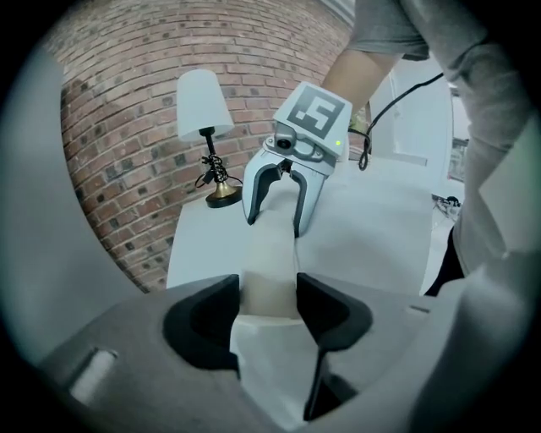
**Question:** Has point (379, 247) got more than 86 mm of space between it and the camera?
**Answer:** yes

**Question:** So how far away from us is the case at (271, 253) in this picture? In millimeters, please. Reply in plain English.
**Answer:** The estimated depth of the case at (271, 253) from the camera is 130 mm.

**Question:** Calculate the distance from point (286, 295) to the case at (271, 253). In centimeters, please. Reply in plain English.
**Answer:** Point (286, 295) and the case at (271, 253) sit about 4.5 cm from each other.

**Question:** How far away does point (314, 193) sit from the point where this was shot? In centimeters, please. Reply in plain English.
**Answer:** Along the camera's viewing axis, point (314, 193) is 17.3 cm out.

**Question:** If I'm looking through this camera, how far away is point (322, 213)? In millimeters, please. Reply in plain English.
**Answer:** Along the camera's viewing axis, point (322, 213) is 241 mm out.

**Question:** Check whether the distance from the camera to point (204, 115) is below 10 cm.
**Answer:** no

